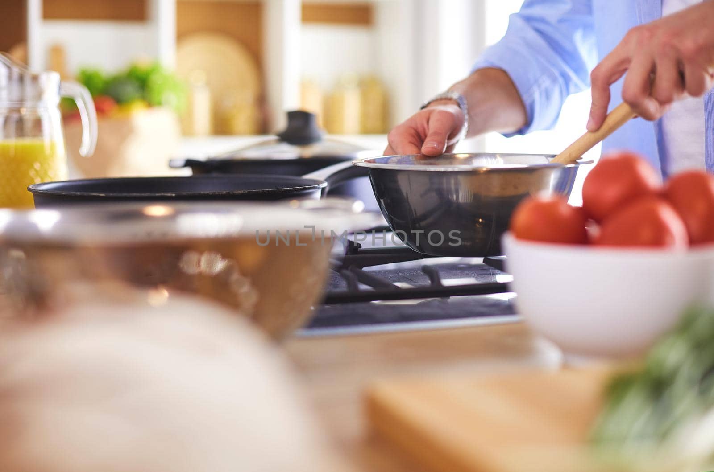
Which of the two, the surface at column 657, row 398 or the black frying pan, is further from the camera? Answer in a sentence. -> That would be the black frying pan.
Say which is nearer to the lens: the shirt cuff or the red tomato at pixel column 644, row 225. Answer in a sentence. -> It looks like the red tomato is nearer.
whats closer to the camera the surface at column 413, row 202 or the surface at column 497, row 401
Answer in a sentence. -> The surface at column 497, row 401 is the nearer one.
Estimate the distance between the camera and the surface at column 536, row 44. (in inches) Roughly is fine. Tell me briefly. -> Estimated at 64 inches.
